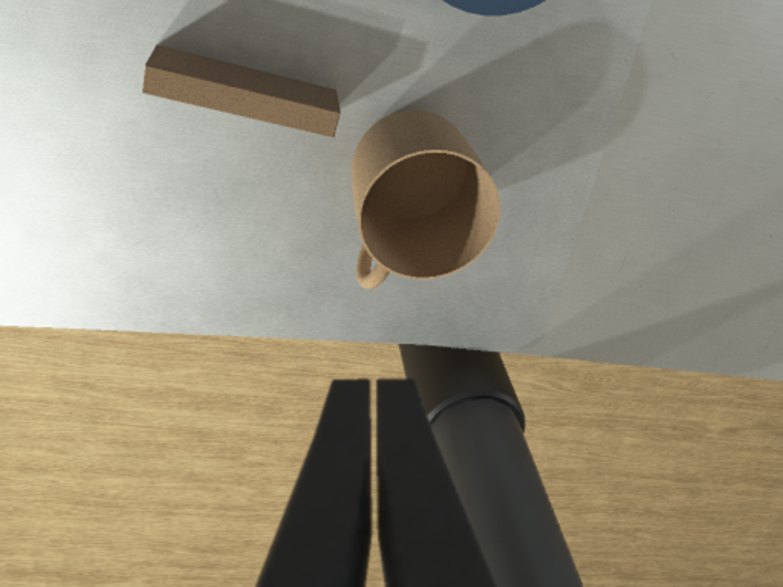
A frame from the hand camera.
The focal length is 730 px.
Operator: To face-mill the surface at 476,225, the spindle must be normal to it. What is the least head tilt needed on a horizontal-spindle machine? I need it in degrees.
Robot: 1
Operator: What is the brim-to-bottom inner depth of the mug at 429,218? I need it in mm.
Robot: 73
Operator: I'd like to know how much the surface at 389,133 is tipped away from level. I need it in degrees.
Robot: 88
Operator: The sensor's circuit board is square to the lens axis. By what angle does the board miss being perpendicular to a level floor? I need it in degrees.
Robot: 56
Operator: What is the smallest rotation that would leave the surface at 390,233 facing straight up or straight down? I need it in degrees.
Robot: 87
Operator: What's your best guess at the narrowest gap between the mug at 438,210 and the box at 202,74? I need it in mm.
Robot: 23
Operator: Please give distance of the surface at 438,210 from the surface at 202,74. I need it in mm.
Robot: 183
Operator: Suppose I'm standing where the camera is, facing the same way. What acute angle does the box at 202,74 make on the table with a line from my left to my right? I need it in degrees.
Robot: 17
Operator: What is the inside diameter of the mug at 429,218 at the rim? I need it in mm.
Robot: 81
